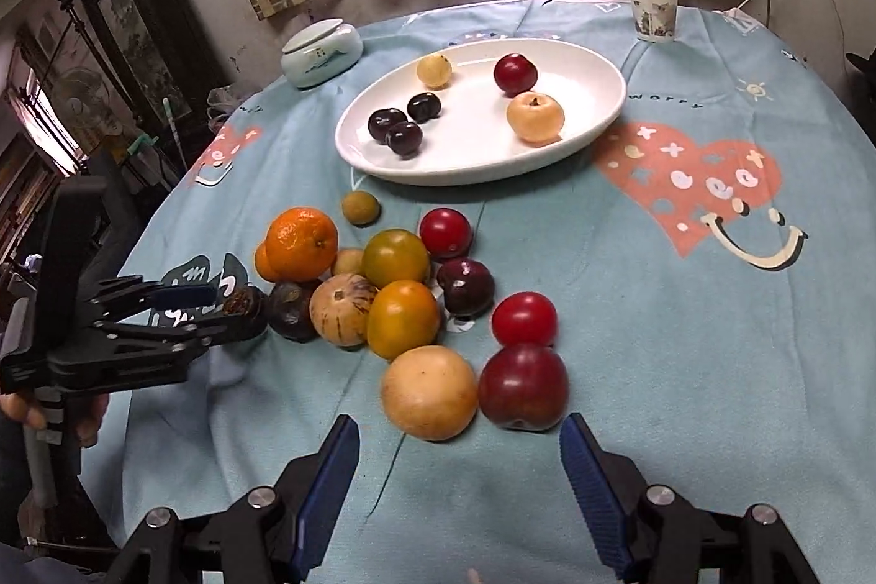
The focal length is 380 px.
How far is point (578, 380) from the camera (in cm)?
17.7
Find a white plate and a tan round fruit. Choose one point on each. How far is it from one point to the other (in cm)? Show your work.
White plate: at (468, 146), depth ≈ 28.0 cm
Tan round fruit: at (427, 387), depth ≈ 16.2 cm
Gap across the image ≈ 16.9 cm
Depth gap = 28.0 - 16.2 = 11.8 cm
Distance = √(gap across the image² + depth gap²) = √(16.9² + 11.8²) = 20.6 cm
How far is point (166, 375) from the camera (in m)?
0.153
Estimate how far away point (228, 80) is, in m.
1.204
